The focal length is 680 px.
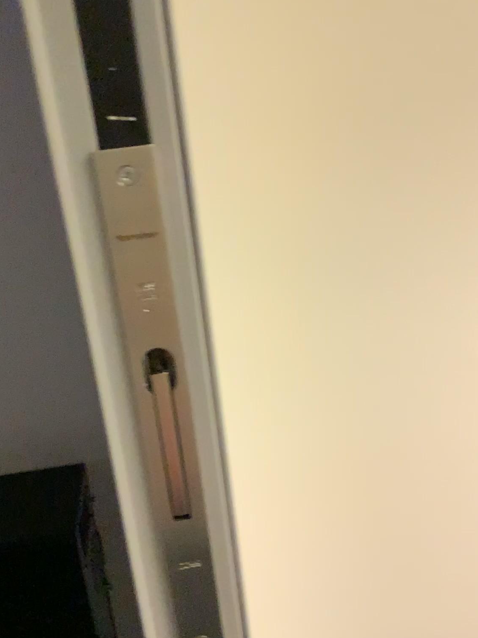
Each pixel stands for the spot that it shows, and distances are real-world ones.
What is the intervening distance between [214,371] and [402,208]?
0.86 meters

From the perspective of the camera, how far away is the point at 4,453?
1.27m

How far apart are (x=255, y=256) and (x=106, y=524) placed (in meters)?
0.58

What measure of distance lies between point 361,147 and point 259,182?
19 cm

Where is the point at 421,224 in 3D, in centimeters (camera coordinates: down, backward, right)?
(-17, -124, 33)

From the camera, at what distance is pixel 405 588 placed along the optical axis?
1.53 m

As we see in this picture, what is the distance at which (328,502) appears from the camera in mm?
1422

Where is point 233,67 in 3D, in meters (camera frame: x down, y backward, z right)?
(-0.41, -1.10, -0.01)

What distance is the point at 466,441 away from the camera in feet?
4.65

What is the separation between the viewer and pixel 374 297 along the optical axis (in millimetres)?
1276

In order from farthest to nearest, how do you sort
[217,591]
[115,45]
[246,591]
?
[246,591]
[217,591]
[115,45]

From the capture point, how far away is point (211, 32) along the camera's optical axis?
1087 mm

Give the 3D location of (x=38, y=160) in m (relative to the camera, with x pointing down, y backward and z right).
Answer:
(-0.26, -1.10, -0.33)

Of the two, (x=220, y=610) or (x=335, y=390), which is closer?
(x=220, y=610)

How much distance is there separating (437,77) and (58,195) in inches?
28.4

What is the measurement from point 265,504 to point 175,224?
3.74 ft

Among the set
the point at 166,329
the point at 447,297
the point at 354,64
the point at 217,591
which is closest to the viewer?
the point at 166,329

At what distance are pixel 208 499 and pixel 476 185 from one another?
39.2 inches

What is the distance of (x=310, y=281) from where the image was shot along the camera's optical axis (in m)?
1.25

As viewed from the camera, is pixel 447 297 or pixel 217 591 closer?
pixel 217 591

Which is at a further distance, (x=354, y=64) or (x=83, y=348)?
(x=83, y=348)

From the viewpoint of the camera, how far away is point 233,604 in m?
0.43

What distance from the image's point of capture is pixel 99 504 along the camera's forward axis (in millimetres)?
1289
